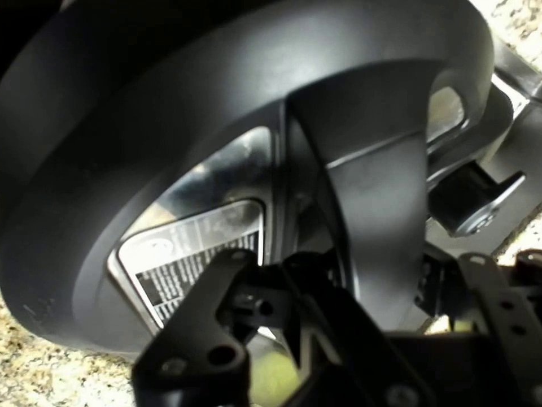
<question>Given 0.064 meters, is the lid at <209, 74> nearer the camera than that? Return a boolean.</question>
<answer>false</answer>
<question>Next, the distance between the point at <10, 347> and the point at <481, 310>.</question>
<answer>0.544 meters</answer>
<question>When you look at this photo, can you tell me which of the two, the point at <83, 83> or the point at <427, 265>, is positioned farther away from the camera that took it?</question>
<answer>the point at <427, 265></answer>
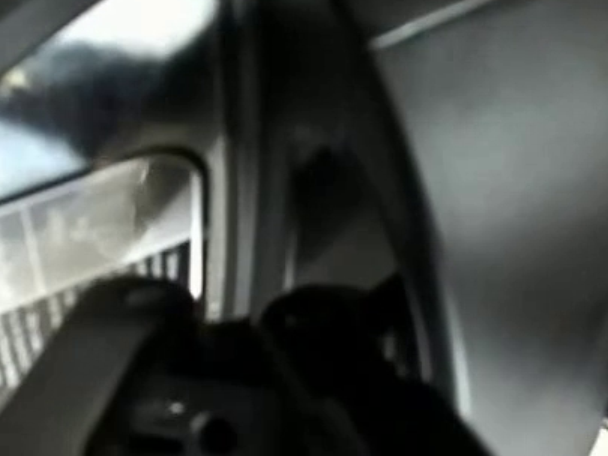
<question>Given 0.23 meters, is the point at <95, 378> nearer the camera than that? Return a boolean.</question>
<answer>true</answer>
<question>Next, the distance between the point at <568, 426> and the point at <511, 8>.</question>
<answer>0.055 meters</answer>
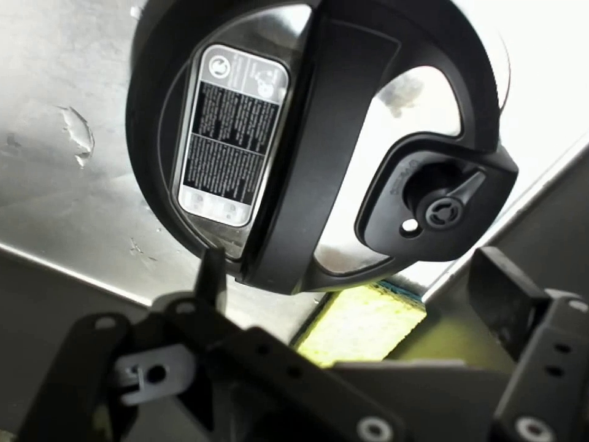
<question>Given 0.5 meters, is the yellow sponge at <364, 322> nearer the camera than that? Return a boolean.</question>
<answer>true</answer>
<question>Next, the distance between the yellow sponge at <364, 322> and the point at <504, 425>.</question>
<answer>0.307 meters</answer>
